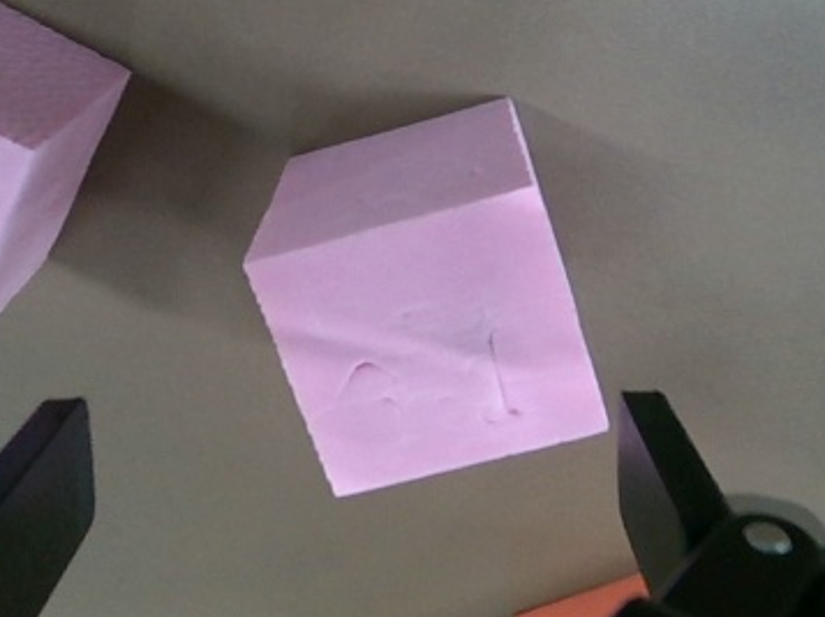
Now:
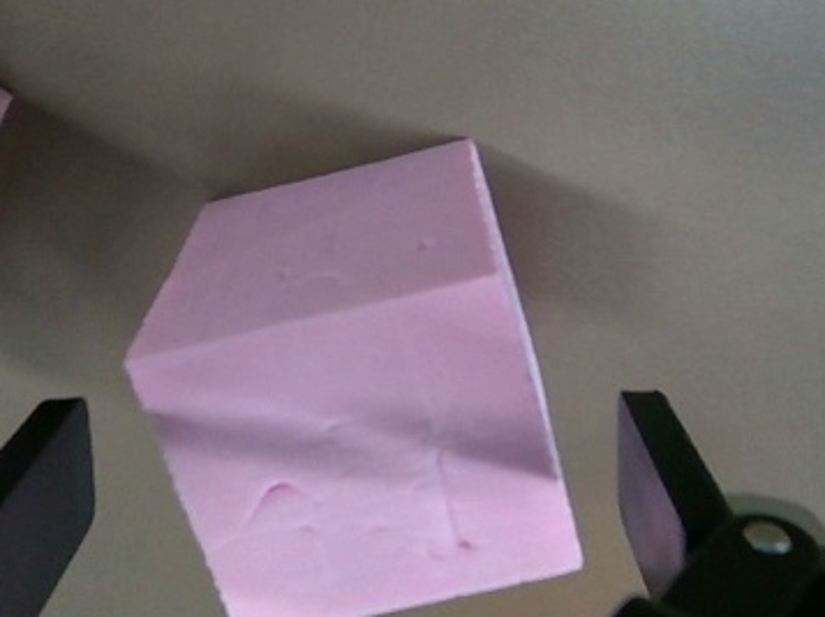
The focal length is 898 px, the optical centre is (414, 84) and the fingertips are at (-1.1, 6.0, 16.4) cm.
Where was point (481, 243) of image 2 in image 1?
[519, 168]
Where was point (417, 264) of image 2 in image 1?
[468, 185]
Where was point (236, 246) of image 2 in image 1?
[321, 183]
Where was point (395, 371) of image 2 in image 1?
[454, 267]
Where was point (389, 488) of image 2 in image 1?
[451, 365]
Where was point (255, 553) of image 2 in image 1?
[346, 421]
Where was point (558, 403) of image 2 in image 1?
[587, 320]
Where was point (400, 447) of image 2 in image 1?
[459, 330]
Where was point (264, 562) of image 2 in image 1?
[354, 429]
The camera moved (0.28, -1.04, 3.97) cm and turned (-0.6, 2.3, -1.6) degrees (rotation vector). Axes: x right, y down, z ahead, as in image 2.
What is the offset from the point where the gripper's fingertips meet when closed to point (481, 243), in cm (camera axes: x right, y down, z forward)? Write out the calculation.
Match in image 1: (519, 168)
Lens distortion: small
Without the rotation = (519, 168) rotated by (0.6, -2.3, 1.6) degrees = (480, 161)
Parallax in y = 161 - 243 = -82 px
Pixels from centre = 161 - 84 = 77 px
Depth = (focal length × move down - pixels from centre × move ahead) / parallax = (898 × (-1.04) - 77 × 3.97) / (-82) = (-933.92 - 305.69) / (-82) = -1239.61 / (-82) = 15.1 cm
Right of the camera = (x - centre x) × depth / focal length = (481 - 414) × 15.1 / 898 = 1.1 cm
Down from the camera = (y - centre y) × depth / focal length = (243 - 84) × 15.1 / 898 = 2.7 cm
From the fingertips = (right, down, depth) - fingertips = (1.1, 2.7, 15.1) - (-1.1, 6.0, 16.4) = (2.2, -3.3, -1.3) cm
Between the fingers? no
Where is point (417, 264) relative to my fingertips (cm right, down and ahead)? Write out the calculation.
Match in image 1: (468, 185)
Lens distortion: small
Without the rotation = (468, 185) rotated by (0.6, -2.3, 1.6) degrees = (429, 176)
Parallax in y = 176 - 264 = -88 px
Pixels from centre = 176 - 84 = 92 px
Depth = (focal length × move down - pixels from centre × move ahead) / parallax = (898 × (-1.04) - 92 × 3.97) / (-88) = (-933.92 - 365.24) / (-88) = -1299.16 / (-88) = 14.8 cm
Right of the camera = (x - centre x) × depth / focal length = (417 - 414) × 14.8 / 898 = 0.0 cm
Down from the camera = (y - centre y) × depth / focal length = (264 - 84) × 14.8 / 898 = 3.0 cm
From the fingertips = (right, down, depth) - fingertips = (0.0, 3.0, 14.8) - (-1.1, 6.0, 16.4) = (1.1, -3.0, -1.6) cm
Between the fingers? no
